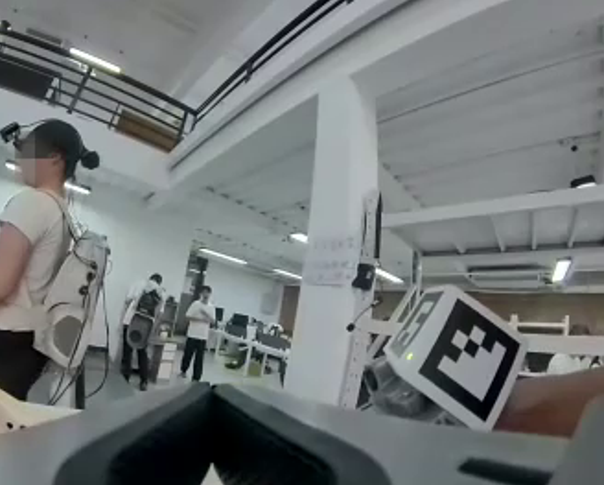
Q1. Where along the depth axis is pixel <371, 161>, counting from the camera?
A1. The camera is 55.2 inches from pixel <371, 161>.

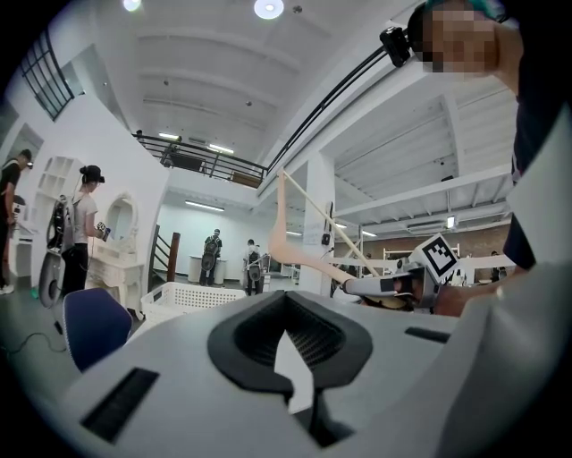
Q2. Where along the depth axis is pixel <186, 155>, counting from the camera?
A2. The camera is 119.5 inches from pixel <186, 155>.

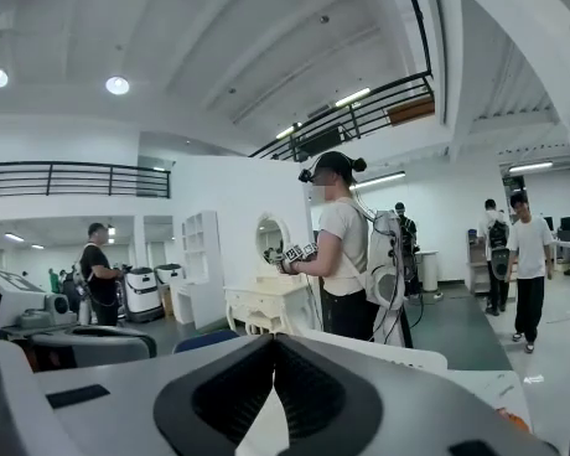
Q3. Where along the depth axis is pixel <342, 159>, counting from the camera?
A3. The camera is 36.0 inches from pixel <342, 159>.

